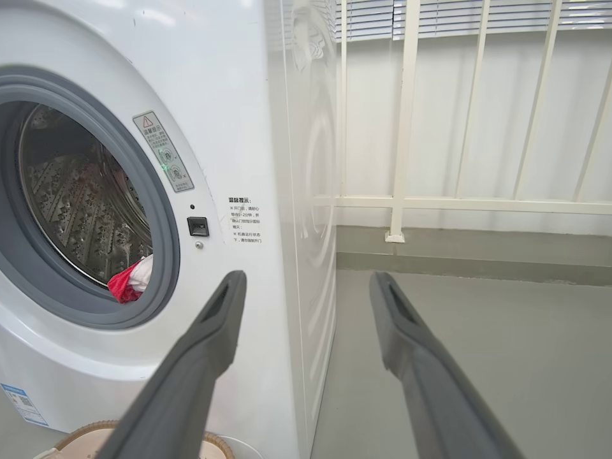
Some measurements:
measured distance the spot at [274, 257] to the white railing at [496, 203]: 1.02 meters
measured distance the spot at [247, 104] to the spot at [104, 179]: 0.58 meters
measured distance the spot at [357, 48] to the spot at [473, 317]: 0.92 meters
